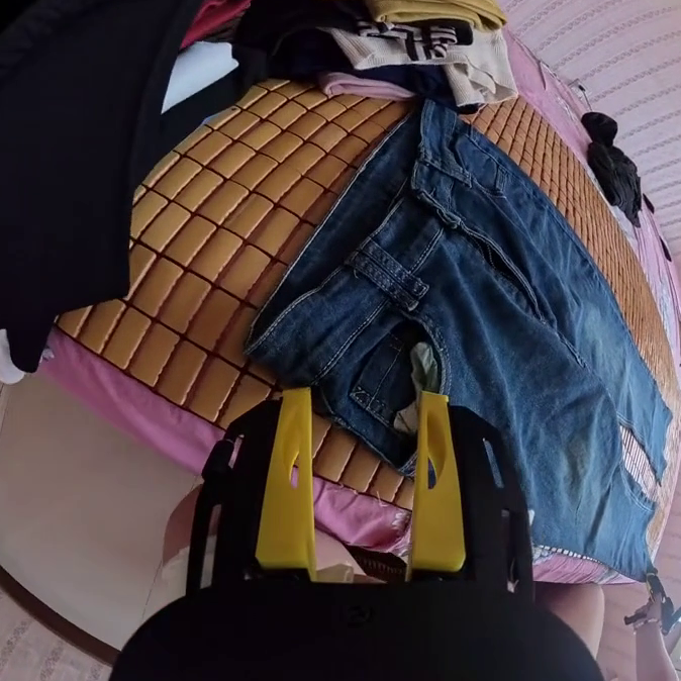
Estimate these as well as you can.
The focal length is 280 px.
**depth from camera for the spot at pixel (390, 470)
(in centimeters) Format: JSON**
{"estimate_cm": 20.8}

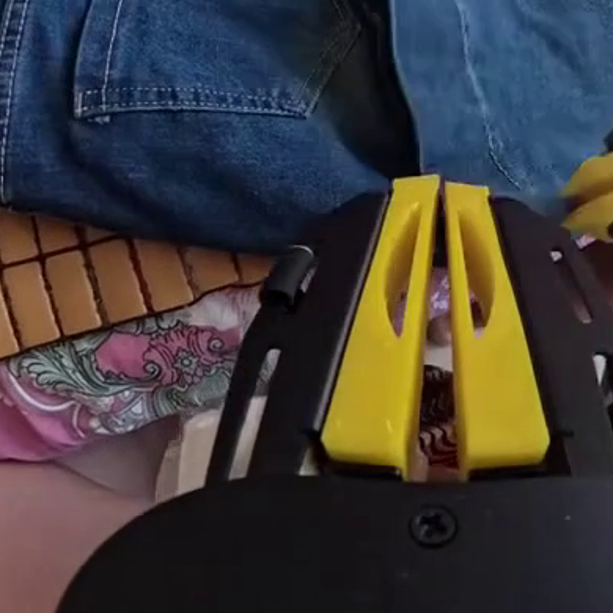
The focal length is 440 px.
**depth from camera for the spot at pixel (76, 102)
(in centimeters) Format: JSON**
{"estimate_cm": 18.4}

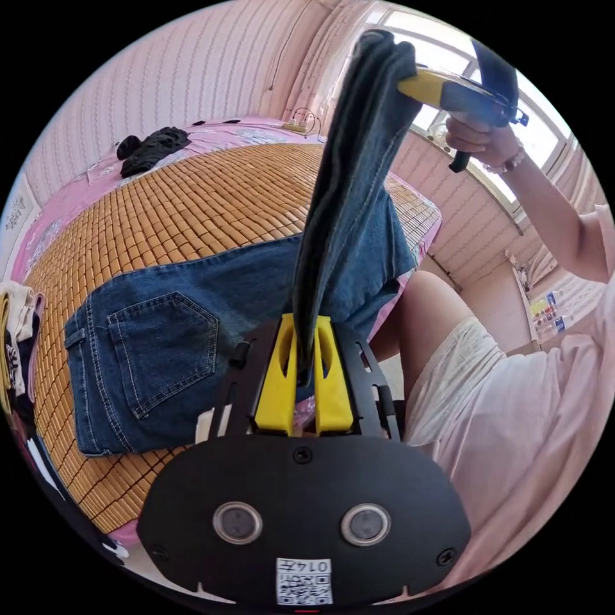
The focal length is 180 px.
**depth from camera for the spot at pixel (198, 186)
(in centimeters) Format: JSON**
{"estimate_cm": 39.6}

